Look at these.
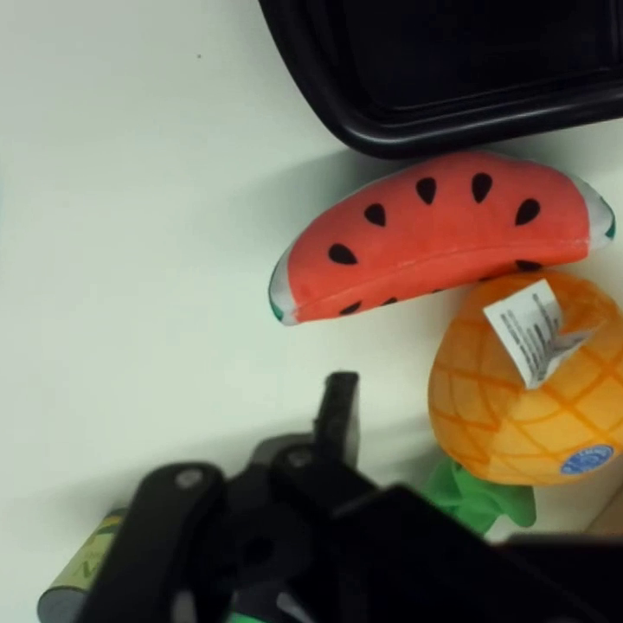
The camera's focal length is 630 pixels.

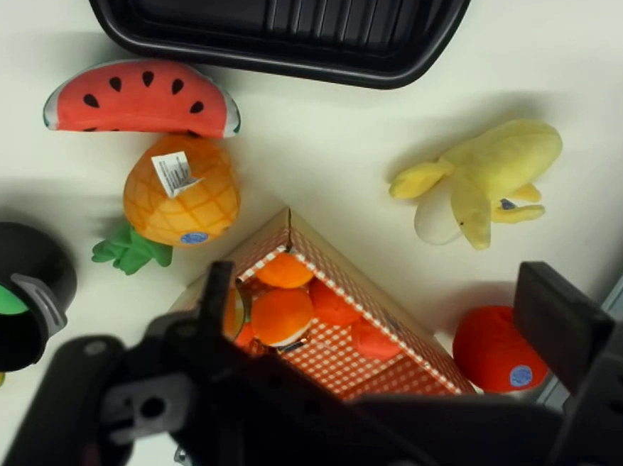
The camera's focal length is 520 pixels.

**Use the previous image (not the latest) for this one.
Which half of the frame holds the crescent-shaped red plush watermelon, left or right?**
right

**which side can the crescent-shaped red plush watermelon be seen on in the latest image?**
left

